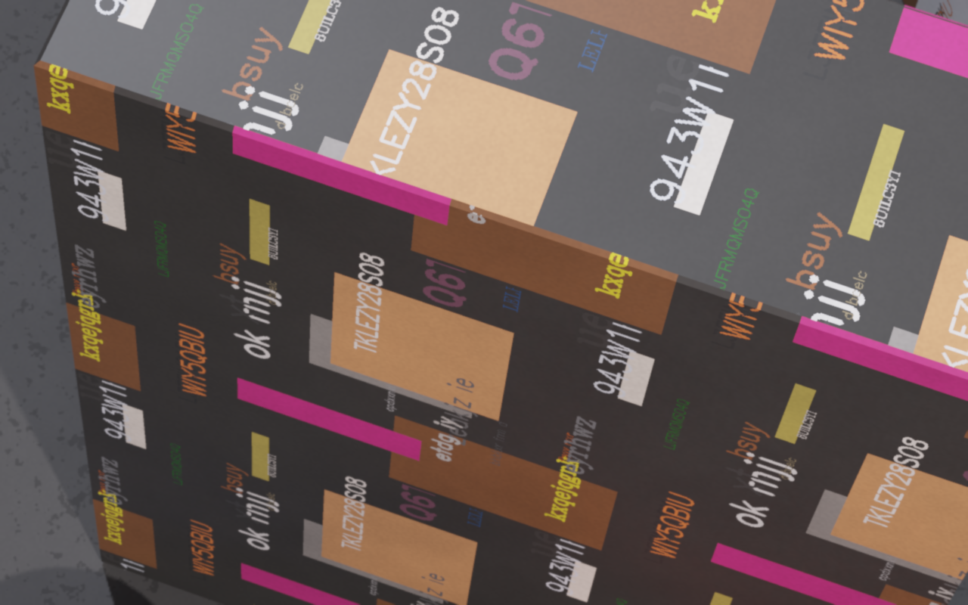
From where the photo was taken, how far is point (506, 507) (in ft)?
1.699

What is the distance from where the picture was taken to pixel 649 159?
434 mm

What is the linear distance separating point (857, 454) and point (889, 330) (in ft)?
0.119

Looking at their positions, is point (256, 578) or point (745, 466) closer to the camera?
point (745, 466)

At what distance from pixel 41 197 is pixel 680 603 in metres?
0.199

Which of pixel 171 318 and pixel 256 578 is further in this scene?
pixel 256 578

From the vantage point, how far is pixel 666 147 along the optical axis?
1.426 ft

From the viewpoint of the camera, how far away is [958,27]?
448mm

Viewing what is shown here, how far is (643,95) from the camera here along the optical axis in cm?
43.9

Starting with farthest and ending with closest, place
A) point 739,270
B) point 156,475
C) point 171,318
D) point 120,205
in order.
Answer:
point 156,475 → point 171,318 → point 120,205 → point 739,270

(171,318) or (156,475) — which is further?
(156,475)

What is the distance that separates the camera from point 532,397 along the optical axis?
18.72 inches

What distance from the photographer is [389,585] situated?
0.570 meters

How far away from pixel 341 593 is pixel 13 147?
0.469 ft

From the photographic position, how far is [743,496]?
1.578ft

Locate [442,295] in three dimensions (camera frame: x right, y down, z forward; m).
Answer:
(-0.007, -0.001, 0.455)

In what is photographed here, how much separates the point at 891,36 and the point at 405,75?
2.96 inches

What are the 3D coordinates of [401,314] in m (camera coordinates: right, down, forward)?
(-0.013, 0.002, 0.465)

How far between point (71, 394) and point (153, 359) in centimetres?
12.3

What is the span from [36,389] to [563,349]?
0.680 feet

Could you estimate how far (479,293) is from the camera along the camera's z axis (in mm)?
450

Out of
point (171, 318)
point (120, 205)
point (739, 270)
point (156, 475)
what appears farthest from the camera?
point (156, 475)

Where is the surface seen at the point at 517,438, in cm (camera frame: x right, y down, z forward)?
(0.6, 2.3, 49.1)
